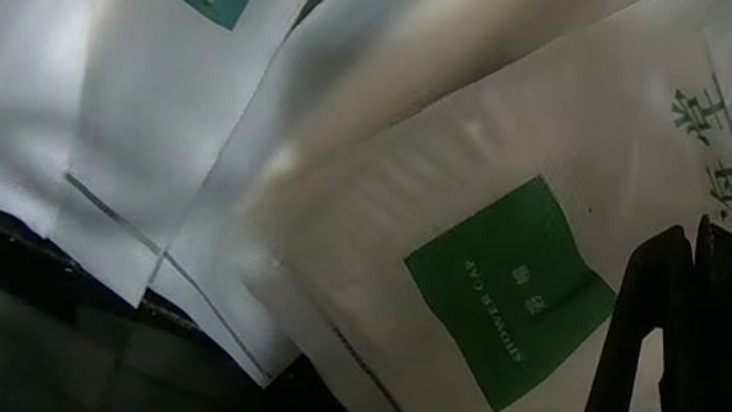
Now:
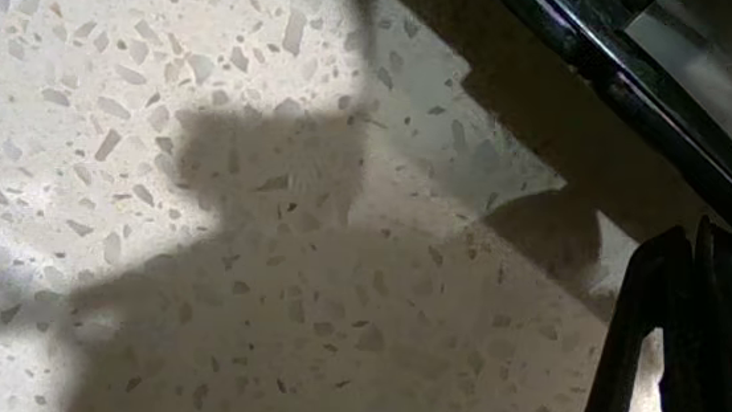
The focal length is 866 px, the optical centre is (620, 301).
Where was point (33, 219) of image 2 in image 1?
hidden
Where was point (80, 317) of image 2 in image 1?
hidden
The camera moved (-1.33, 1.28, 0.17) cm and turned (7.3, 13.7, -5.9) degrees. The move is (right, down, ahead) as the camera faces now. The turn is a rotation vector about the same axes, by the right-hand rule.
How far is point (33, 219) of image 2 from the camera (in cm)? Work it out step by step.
In image 1: hidden, so can't triangulate
Estimated depth: about 15.3 cm
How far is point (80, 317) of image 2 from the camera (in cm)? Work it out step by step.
In image 1: hidden, so can't triangulate
Estimated depth: about 16.1 cm
